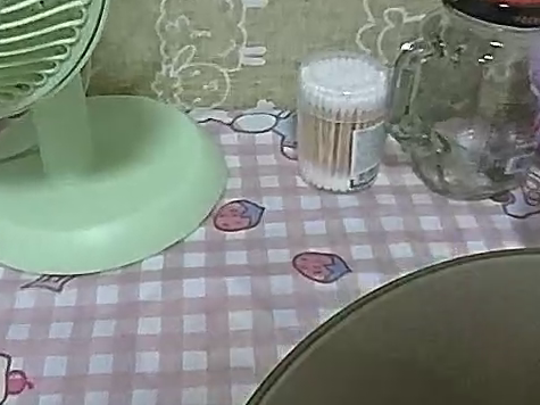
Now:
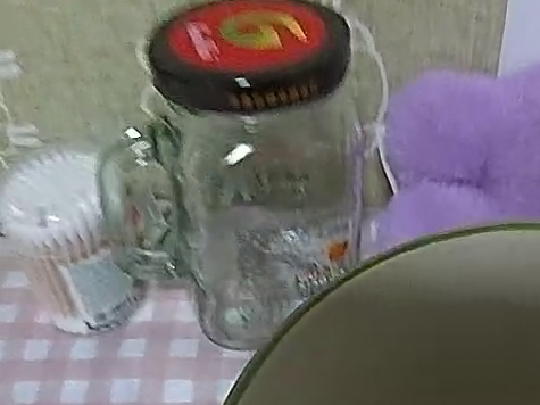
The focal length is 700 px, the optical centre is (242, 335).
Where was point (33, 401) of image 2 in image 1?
[325, 232]
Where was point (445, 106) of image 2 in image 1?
out of view
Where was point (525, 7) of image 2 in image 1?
out of view
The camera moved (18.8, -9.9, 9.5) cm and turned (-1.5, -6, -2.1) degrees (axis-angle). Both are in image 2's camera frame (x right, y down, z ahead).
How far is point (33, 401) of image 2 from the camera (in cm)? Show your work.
In image 1: (325, 232)
Lens distortion: too large to triangulate
Estimated depth: about 30.8 cm
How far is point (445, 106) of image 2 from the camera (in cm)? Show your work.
In image 1: out of view, so can't triangulate
Estimated depth: about 28.7 cm
